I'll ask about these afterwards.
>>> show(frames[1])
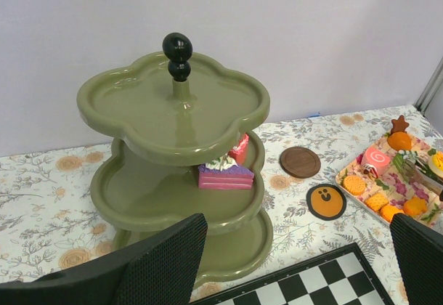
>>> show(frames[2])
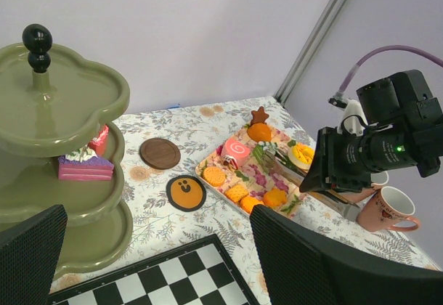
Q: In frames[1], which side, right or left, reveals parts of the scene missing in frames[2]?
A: left
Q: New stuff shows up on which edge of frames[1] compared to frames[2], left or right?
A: left
